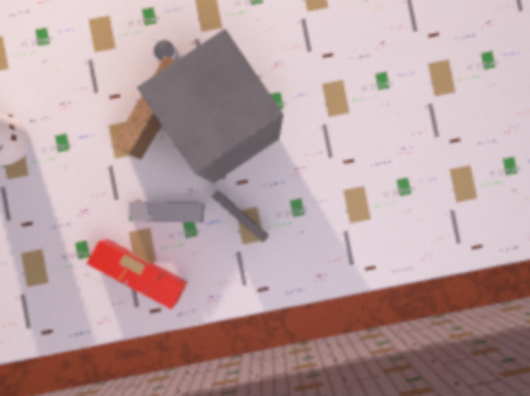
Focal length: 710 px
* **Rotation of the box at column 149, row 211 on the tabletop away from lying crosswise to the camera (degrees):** 1
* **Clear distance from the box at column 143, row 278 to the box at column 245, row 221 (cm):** 11.1
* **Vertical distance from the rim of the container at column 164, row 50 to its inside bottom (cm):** 3.1
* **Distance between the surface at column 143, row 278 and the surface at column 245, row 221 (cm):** 15.2
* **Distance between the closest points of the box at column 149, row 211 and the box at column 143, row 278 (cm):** 3.7
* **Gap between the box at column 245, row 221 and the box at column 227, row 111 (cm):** 1.5
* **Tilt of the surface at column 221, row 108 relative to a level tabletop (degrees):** 0
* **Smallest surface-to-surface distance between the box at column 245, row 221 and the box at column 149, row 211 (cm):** 1.7
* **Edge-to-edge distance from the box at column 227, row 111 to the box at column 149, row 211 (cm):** 3.0
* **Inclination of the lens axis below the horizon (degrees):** 89
